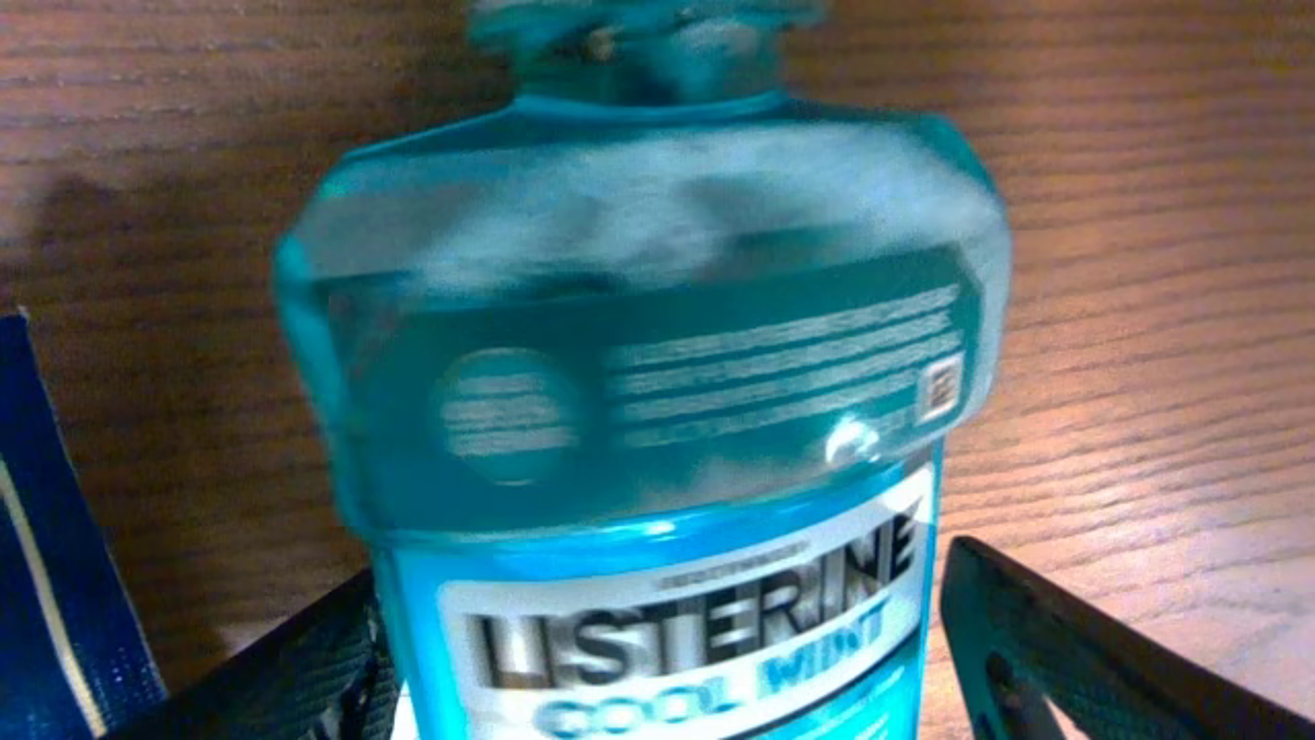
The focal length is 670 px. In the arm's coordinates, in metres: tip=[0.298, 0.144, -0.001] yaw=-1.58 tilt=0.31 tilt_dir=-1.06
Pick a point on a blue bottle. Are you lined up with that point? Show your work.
Blue bottle: pixel (646, 286)
Going straight down, the gripper lands at: (650, 611)
Offset right in the picture ~ -0.005 m
Offset up in the picture ~ 0.049 m
Picture right, in the arm's axes = (cos(yaw), sin(yaw)) = (cos(-1.58), sin(-1.58)) = (-0.009, -1.000)
Picture up, in the arm's axes = (-sin(yaw), cos(yaw)) = (1.000, -0.009)
Move = offset right * picture right + offset up * picture up = -0.005 * (-0.009, -1.000) + 0.049 * (1.000, -0.009) = (0.049, 0.005) m
New position = tip + move = (0.298, 0.144) + (0.049, 0.005) = (0.347, 0.149) m
Length of the move = sqrt(0.049**2 + 0.005**2) = 0.049 m
Lined up (within 0.02 m)? 0.049 >= 0.02, so no
